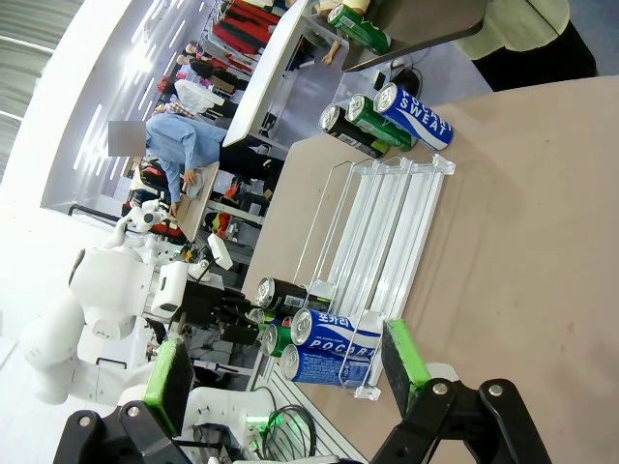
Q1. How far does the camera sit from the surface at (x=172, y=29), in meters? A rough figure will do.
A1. About 3.55 m

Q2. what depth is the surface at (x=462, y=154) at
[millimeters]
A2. About 501 mm

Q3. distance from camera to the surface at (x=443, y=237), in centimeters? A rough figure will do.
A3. About 49 cm

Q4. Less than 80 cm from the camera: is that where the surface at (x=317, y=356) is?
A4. Yes

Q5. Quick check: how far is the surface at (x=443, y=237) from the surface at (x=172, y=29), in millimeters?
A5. About 4417 mm

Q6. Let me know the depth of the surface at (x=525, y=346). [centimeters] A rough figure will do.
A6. About 33 cm

